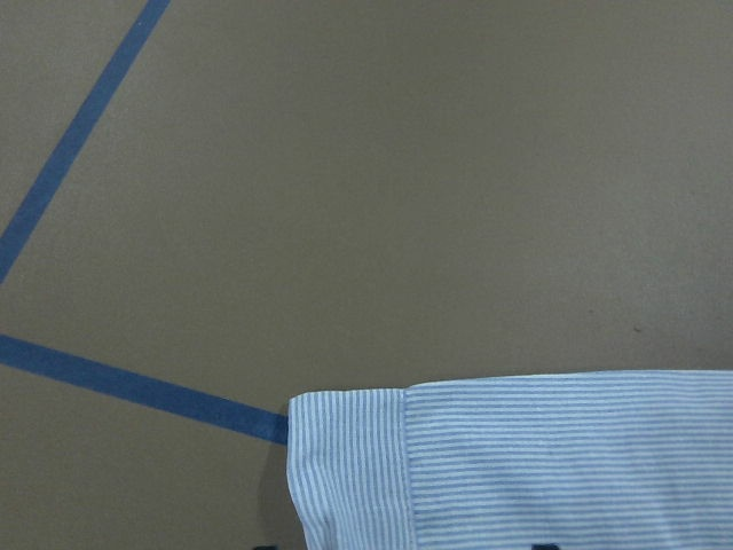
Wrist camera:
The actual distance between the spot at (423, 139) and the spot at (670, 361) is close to 15cm.
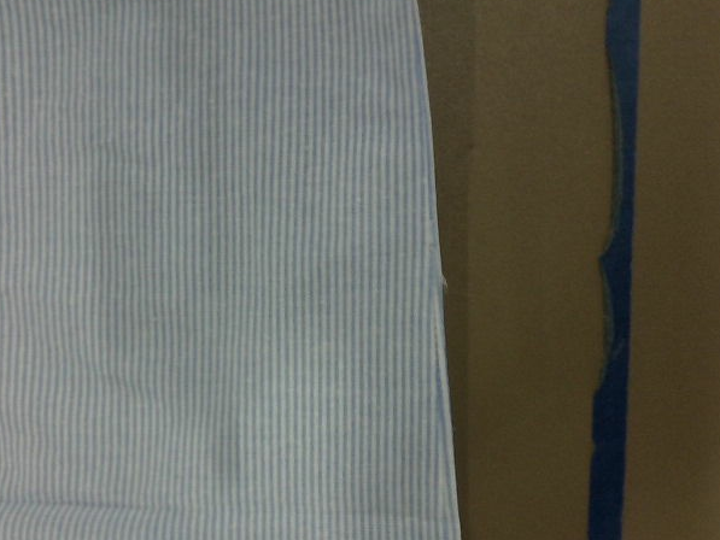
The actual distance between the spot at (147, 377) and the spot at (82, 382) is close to 2cm.
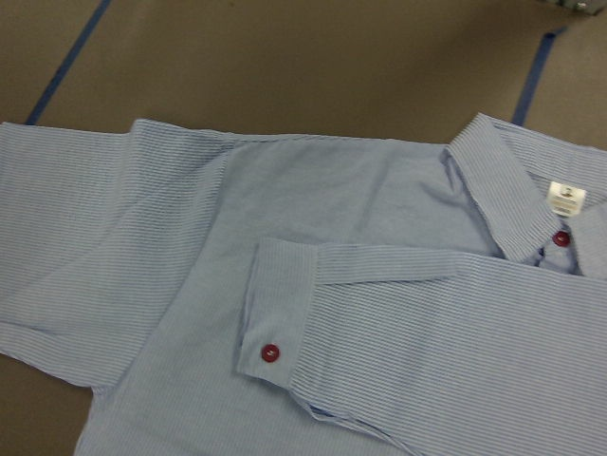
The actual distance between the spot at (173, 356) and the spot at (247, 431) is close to 8cm.
